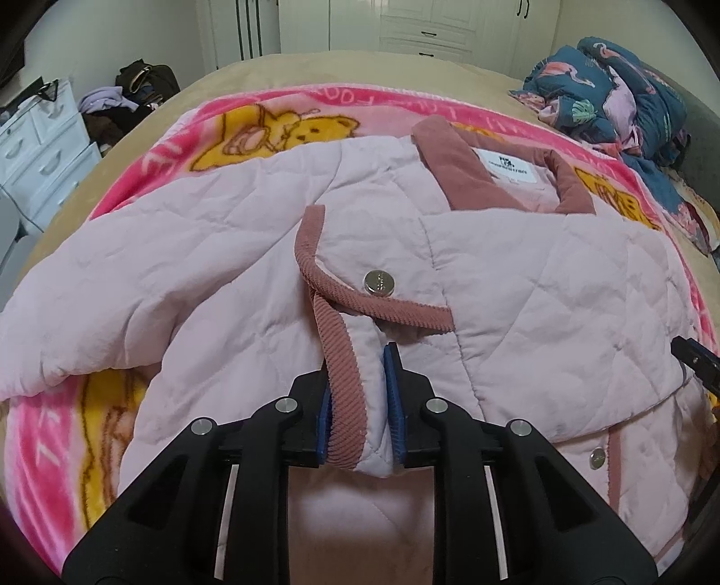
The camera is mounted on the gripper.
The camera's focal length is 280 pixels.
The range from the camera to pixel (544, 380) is 103 mm.
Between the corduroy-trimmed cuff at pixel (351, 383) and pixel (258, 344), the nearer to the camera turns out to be the corduroy-trimmed cuff at pixel (351, 383).
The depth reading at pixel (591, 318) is 120 mm.
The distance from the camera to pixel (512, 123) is 424 mm.
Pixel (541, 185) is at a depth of 260 mm.
